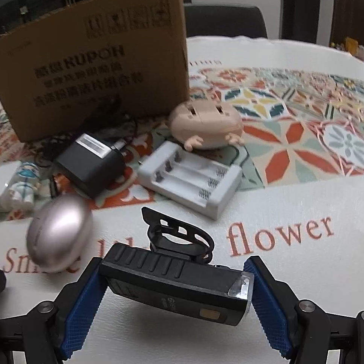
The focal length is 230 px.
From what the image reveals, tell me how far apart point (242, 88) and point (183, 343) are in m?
0.32

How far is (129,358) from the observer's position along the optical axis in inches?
4.02

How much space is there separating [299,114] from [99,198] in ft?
0.84

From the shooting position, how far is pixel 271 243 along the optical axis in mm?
149

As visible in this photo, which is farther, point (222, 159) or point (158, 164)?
point (222, 159)

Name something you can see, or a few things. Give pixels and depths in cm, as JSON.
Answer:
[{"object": "black bike light", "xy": [177, 286], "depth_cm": 8.8}, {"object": "white battery charger", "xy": [190, 180], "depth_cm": 18.5}, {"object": "beige toy", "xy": [205, 123], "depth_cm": 18.8}]

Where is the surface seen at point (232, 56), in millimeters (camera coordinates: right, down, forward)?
(109, -269, 436)

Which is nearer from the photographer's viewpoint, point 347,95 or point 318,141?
point 318,141

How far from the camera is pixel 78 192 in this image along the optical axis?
19.3cm

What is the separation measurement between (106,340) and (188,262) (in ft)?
0.25

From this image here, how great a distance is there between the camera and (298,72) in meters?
0.38

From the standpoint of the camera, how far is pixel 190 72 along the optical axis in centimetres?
36.9

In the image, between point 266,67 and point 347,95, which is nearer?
point 347,95

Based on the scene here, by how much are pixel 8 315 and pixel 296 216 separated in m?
0.23

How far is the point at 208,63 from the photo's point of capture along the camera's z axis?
40.5cm

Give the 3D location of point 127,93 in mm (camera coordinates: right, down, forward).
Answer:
(-58, -97, 233)

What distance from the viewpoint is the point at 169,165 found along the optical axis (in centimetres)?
19.7

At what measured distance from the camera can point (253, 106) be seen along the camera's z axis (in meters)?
0.27
